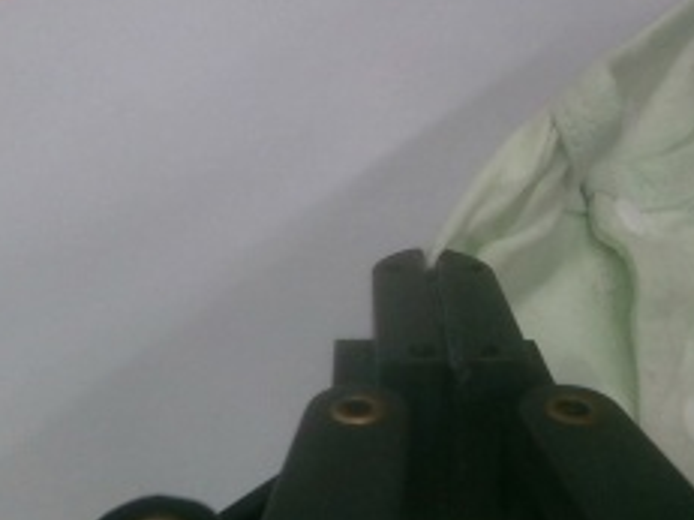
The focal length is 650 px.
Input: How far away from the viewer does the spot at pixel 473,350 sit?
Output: About 8.1 cm.
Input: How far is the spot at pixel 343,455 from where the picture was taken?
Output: About 6.6 cm.
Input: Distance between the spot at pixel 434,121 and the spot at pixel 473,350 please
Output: About 16.7 cm.
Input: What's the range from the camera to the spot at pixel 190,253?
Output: About 19.1 cm.
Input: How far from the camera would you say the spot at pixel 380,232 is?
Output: About 20.2 cm.
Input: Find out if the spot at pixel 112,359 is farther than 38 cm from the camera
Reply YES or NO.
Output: NO.
